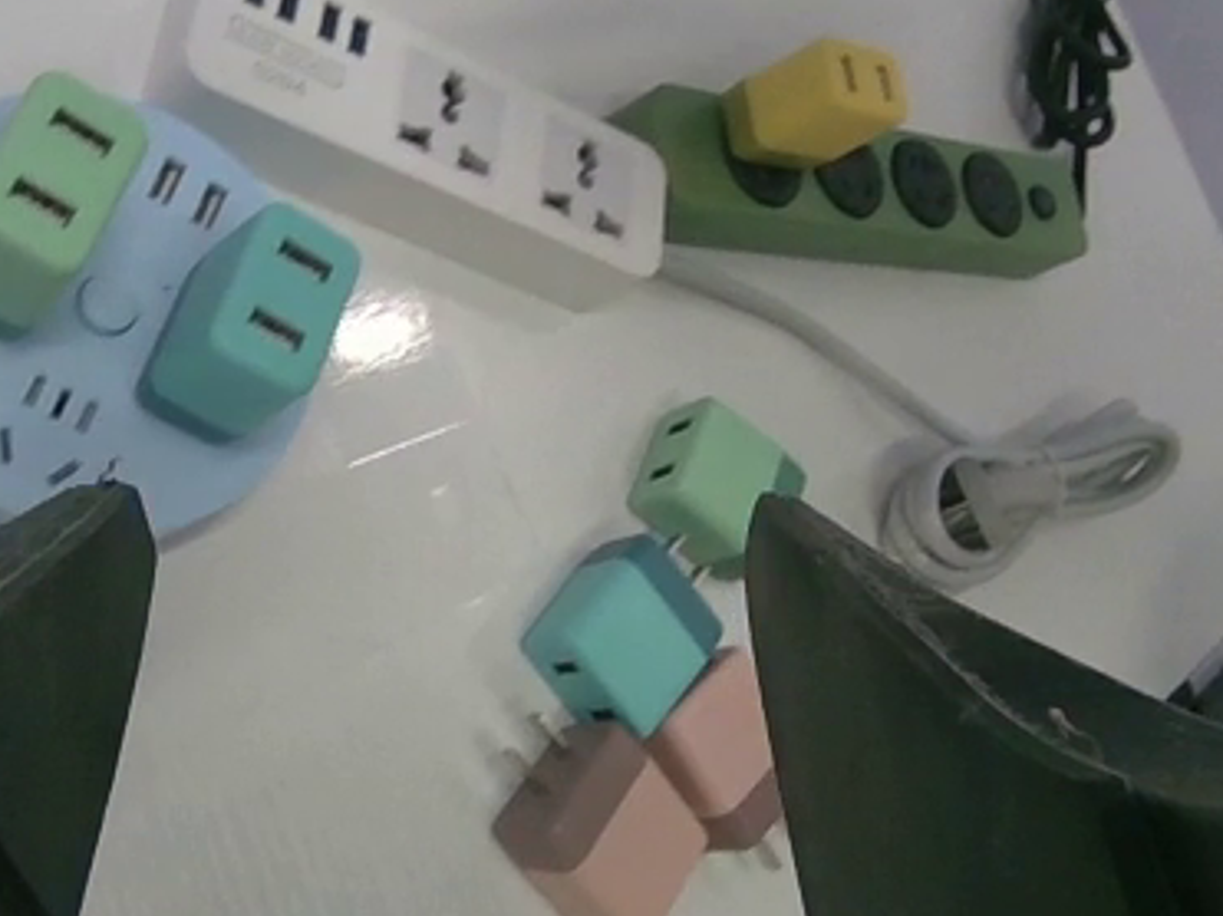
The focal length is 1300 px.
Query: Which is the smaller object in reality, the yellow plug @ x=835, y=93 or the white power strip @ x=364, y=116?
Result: the yellow plug
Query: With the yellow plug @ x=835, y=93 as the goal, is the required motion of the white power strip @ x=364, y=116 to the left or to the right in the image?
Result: right
